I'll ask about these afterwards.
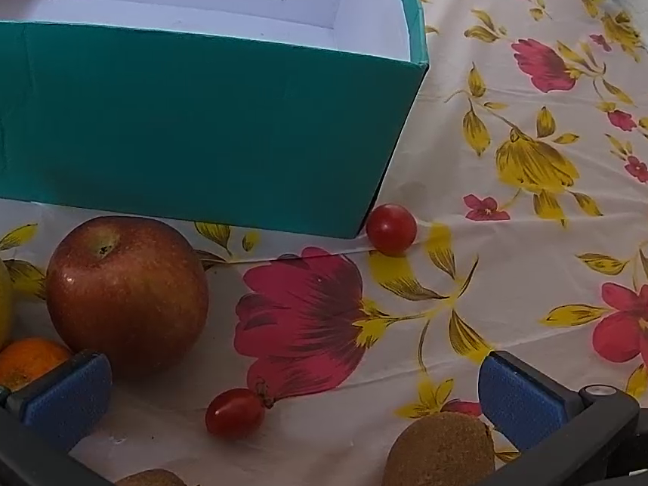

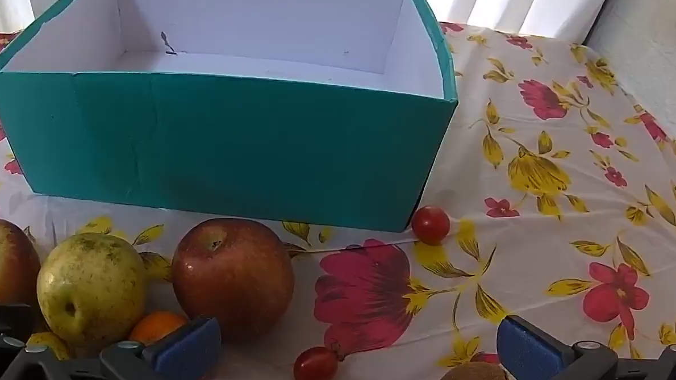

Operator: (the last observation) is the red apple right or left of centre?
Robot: left
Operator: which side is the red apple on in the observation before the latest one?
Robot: left
